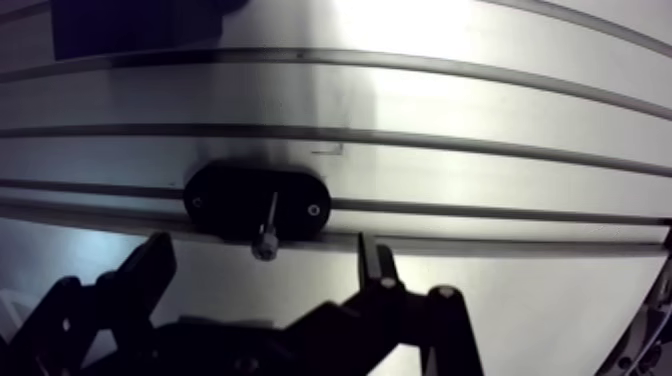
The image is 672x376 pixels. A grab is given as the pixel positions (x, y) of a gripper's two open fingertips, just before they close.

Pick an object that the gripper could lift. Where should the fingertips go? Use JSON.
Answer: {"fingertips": [[236, 237], [300, 194]]}

